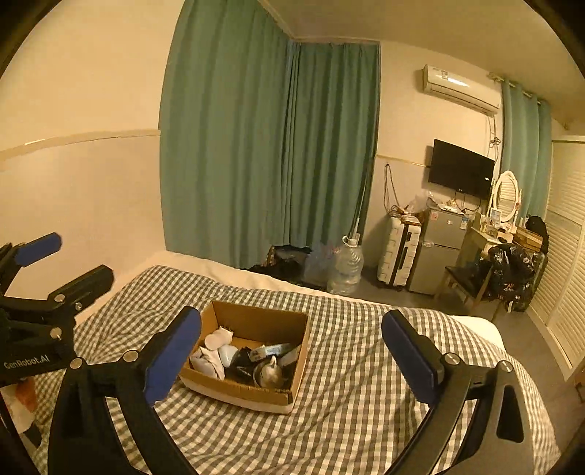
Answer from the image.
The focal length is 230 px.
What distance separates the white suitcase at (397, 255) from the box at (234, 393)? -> 1.81 m.
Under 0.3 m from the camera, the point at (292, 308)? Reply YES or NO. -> NO.
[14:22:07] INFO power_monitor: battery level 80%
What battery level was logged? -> 80%
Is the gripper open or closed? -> It is open.
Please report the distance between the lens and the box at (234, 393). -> 0.30 m.
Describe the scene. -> A bedroom is seen from above a bed with a black-and-white checked cover, where an open cardboard box holds socks and other small items. Tall green curtains hang behind the bed, near a large water jug and a white suitcase. Further back are a small fridge with a black screen above it, a wall air conditioner, and a desk with an oval mirror.
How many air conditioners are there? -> There is one air conditioner.
